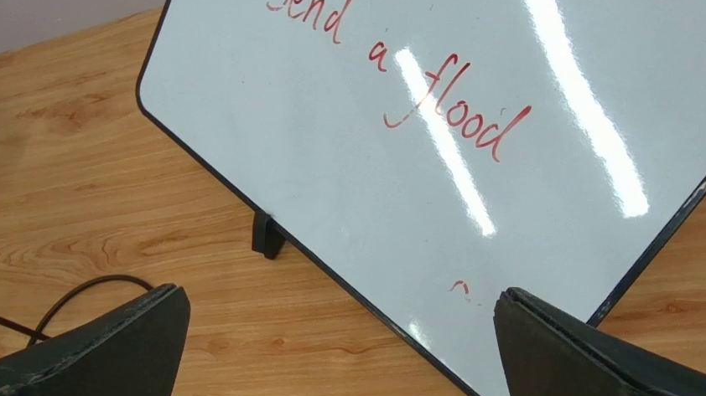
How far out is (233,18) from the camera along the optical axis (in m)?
0.43

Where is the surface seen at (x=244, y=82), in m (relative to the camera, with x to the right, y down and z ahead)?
(-0.085, -0.090, 0.428)

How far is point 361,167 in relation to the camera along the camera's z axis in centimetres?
37.4

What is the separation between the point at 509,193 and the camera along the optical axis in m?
0.32

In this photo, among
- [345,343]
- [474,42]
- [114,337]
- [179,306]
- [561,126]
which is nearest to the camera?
[114,337]

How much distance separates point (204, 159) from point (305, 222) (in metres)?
0.12

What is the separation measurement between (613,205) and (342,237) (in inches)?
6.82

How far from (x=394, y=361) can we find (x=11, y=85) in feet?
2.00

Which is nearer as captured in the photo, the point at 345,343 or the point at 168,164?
the point at 345,343

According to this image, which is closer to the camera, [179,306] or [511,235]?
[179,306]

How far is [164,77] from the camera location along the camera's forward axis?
47.5 cm

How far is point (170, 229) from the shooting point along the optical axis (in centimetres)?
48.0

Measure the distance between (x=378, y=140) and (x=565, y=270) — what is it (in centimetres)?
14.4

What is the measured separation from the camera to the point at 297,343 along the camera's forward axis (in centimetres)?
38.9

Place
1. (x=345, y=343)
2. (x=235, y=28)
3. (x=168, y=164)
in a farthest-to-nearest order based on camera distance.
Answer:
1. (x=168, y=164)
2. (x=235, y=28)
3. (x=345, y=343)

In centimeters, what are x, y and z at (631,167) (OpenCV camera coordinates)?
(14.7, -1.6, 29.0)

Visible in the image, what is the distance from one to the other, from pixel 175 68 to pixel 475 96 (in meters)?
0.27

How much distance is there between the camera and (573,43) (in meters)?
0.30

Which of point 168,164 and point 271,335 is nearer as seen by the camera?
point 271,335

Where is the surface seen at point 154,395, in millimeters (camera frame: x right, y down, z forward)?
(-47, 47, 123)

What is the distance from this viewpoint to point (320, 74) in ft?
1.28

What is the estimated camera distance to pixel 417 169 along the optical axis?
0.35 m

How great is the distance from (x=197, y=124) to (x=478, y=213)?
25.1cm
